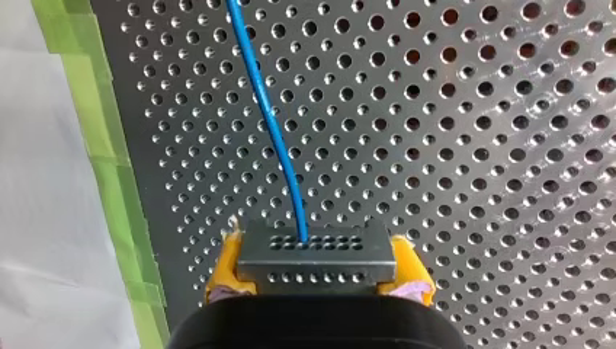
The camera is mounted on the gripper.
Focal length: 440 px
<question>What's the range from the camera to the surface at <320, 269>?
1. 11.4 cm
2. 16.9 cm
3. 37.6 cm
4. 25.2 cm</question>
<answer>1</answer>
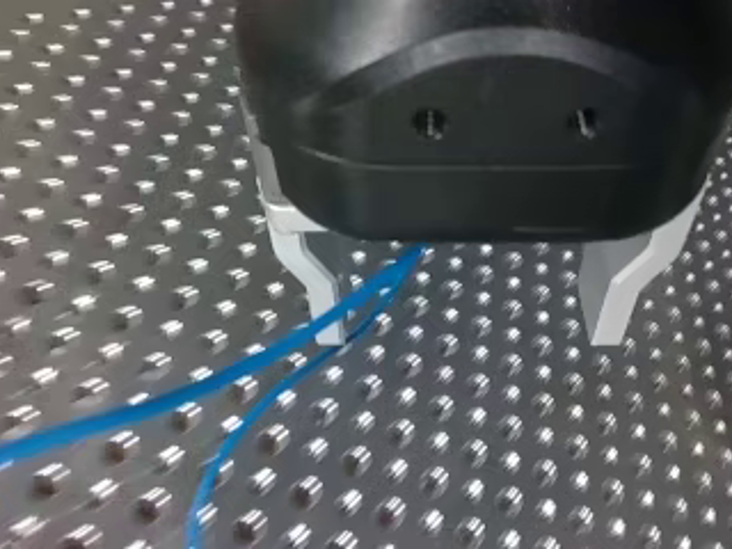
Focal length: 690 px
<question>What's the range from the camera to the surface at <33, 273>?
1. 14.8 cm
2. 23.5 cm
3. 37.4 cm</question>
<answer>2</answer>
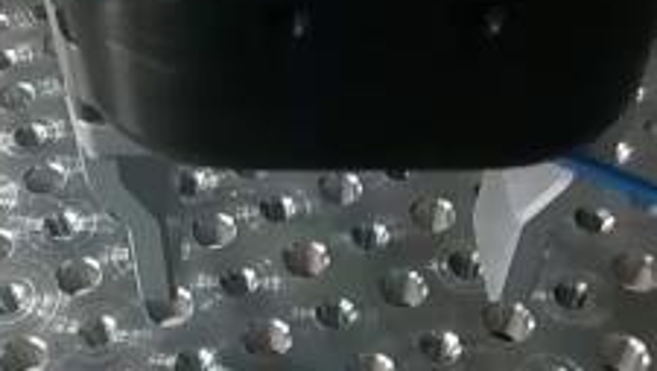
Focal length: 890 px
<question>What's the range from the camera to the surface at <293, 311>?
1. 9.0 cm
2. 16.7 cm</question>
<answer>2</answer>
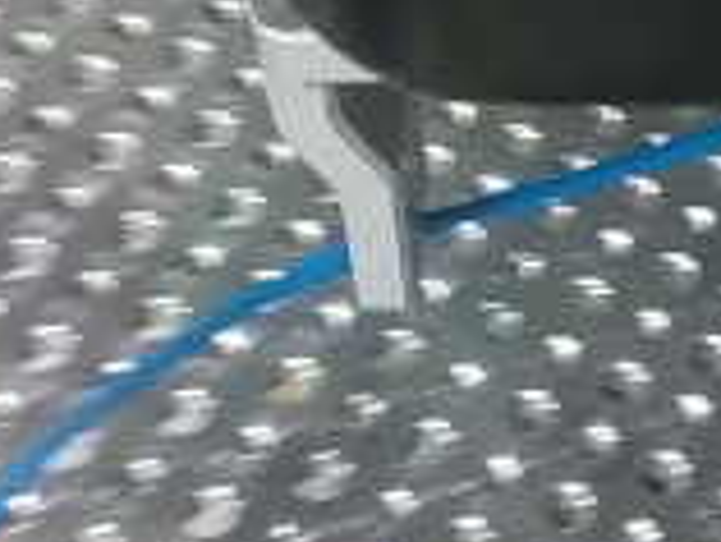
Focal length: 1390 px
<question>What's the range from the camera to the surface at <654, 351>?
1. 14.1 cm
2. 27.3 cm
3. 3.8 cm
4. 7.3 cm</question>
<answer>2</answer>
